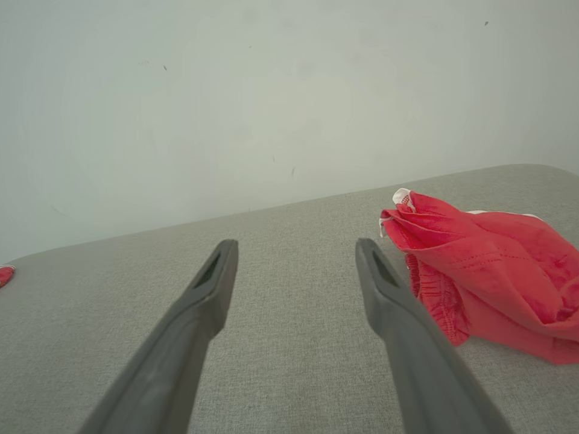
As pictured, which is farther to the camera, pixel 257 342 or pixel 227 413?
pixel 257 342

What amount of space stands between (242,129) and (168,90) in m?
0.148

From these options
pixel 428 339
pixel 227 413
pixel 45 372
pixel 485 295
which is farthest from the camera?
pixel 45 372

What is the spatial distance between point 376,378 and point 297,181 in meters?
0.464

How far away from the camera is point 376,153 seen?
58.6 cm

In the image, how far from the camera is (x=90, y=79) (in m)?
0.556

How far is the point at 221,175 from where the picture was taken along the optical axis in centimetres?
63.4

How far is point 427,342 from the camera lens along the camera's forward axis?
0.066 metres

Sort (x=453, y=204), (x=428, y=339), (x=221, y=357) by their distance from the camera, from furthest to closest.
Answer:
(x=453, y=204) → (x=221, y=357) → (x=428, y=339)

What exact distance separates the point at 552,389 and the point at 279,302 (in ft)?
0.687

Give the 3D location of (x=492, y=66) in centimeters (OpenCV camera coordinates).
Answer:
(35.7, -26.7, 49.3)

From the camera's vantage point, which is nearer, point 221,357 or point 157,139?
point 221,357

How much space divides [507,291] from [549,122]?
568mm

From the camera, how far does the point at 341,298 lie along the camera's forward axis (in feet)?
0.883

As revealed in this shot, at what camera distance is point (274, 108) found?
557 mm

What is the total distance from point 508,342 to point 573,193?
0.934 ft

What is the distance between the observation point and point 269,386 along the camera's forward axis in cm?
22.0

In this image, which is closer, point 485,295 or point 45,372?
point 485,295

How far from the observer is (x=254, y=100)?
0.553 meters

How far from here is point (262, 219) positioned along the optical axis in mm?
446

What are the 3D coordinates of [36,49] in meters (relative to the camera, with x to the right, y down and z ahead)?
(-0.460, -0.304, 0.536)

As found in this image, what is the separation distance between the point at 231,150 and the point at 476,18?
490 millimetres

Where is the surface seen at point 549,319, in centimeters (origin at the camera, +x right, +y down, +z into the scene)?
(15.9, 6.3, 16.9)
